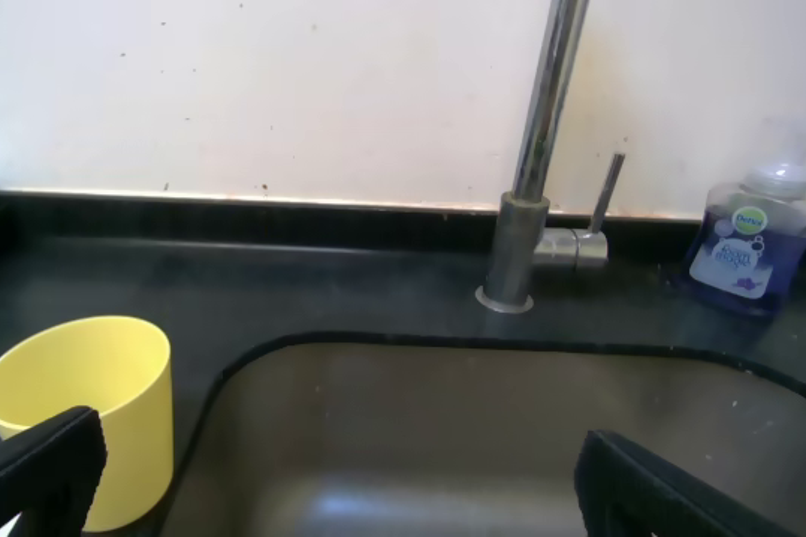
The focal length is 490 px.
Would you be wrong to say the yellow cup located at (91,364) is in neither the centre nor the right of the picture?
No
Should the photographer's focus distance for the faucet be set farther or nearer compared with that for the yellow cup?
Farther
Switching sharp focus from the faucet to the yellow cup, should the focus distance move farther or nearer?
Nearer
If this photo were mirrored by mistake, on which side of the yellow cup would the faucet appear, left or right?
Left
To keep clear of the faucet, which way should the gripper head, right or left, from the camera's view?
Left
